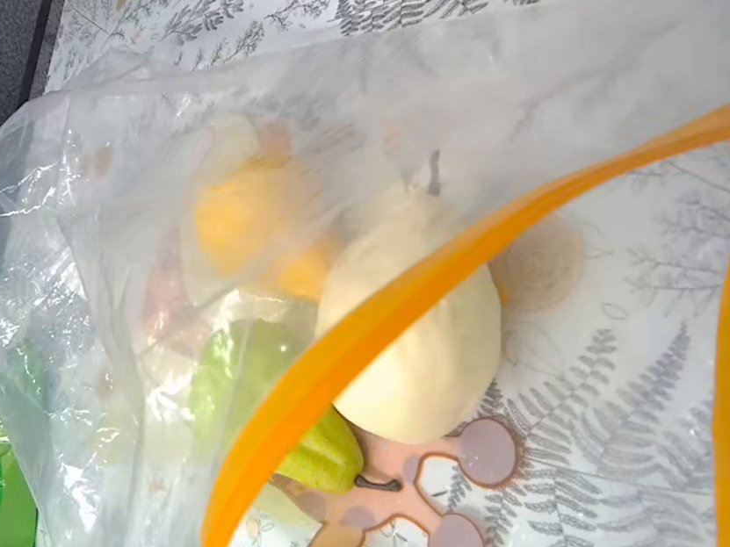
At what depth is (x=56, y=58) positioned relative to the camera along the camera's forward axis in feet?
2.068

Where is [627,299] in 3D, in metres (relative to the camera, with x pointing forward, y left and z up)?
(0.248, -0.087, -0.009)

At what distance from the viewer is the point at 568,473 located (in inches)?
9.65

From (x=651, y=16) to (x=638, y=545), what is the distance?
0.178m

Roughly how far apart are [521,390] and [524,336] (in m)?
0.020

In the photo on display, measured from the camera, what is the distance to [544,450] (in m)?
0.251

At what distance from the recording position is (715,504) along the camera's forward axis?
222mm

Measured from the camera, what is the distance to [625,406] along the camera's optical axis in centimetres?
24.1

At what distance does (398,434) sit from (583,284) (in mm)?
87

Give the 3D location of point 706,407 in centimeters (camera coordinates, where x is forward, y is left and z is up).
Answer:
(22.9, -10.2, -4.0)

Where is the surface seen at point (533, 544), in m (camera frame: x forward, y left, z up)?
(0.246, -0.057, -0.094)

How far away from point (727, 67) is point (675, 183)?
0.039 meters

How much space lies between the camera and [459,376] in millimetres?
233

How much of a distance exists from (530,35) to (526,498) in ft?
0.592

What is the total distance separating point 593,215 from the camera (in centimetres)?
26.0

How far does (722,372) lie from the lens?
229mm

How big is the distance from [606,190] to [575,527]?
116 millimetres

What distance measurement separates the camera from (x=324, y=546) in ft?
0.960

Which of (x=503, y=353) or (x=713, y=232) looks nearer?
(x=713, y=232)

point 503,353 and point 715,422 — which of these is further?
point 503,353
